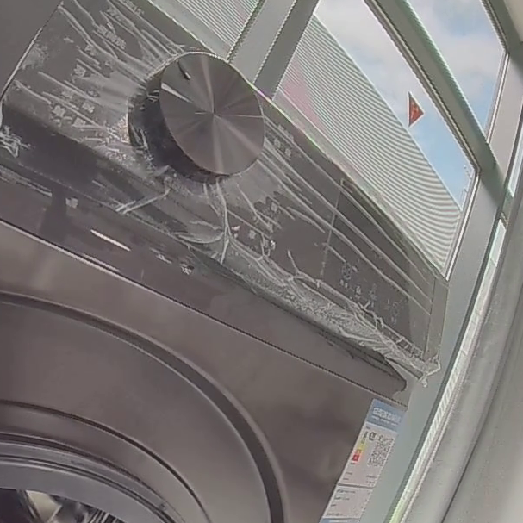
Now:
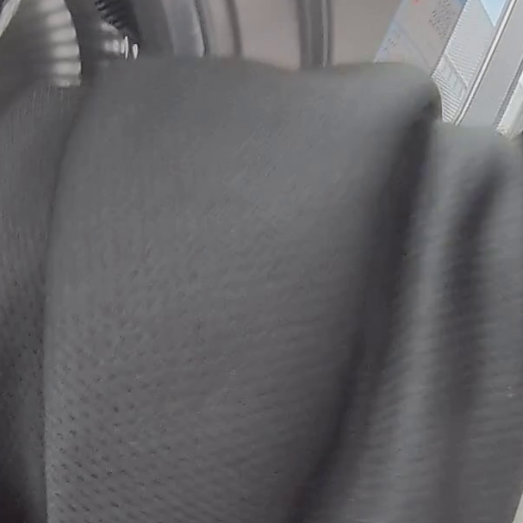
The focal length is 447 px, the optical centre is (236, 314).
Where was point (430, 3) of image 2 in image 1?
[368, 453]
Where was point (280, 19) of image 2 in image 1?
[249, 520]
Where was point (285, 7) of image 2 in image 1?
[252, 512]
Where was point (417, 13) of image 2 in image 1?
[357, 467]
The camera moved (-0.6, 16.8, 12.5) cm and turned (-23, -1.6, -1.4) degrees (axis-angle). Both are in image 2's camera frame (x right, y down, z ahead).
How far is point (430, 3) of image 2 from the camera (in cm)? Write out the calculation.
Match in image 1: (368, 453)
Lens distortion: too large to triangulate
Depth ≈ 23.2 cm
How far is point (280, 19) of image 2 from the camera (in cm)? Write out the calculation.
Match in image 1: (249, 520)
Lens distortion: too large to triangulate
Depth ≈ 20.2 cm
